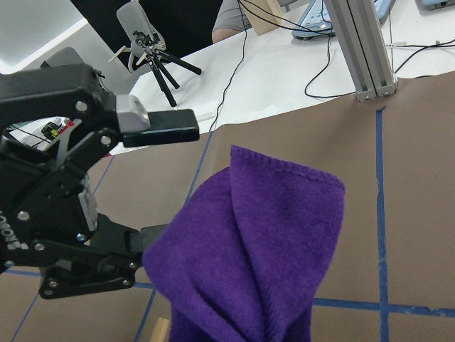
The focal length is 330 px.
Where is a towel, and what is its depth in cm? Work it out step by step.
Position in the image: (239, 263)
Edge pixels: (164, 232), (323, 276)
Size in the image = √((323 − 164)² + (276 − 232)²) = 165 px
Physical size ≈ 9.7 cm
Depth = focal length × physical size / size in the image = 330 × 9.7 / 165 = 19.4 cm
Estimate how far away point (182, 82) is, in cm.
138.1
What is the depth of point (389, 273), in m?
0.423
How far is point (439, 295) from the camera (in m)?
0.381
